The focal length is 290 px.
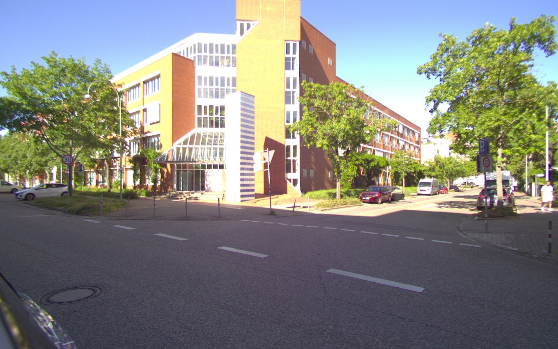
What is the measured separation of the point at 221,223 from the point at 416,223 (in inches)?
323

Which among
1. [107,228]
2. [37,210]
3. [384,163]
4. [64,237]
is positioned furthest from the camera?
[384,163]

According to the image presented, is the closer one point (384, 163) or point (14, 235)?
point (14, 235)

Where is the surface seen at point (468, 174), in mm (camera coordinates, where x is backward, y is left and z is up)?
(-69247, -46302, -222)

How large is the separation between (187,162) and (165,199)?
5207 millimetres

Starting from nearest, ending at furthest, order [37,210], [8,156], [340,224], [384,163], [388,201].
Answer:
[340,224] → [37,210] → [388,201] → [384,163] → [8,156]

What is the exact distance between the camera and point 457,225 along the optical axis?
38.0ft

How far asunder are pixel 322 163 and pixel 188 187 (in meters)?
15.8

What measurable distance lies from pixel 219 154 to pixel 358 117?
18.5 m

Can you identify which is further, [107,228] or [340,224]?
[340,224]

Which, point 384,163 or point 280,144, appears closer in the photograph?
point 280,144

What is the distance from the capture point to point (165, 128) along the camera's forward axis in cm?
3184

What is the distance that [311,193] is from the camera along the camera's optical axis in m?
30.6

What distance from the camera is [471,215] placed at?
15.7 metres

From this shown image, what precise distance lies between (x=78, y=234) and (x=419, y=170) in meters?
63.9

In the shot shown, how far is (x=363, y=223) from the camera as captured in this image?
11838mm

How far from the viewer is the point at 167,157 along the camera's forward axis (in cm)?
3125

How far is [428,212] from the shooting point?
17.5 metres

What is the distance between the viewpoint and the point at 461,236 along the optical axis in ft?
31.3

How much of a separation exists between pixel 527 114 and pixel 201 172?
27562mm

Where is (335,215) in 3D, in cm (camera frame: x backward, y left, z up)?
(-1552, -327, -221)

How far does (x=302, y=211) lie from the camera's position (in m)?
17.7

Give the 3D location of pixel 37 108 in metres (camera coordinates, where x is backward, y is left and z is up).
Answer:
(-17.73, 14.50, 3.86)
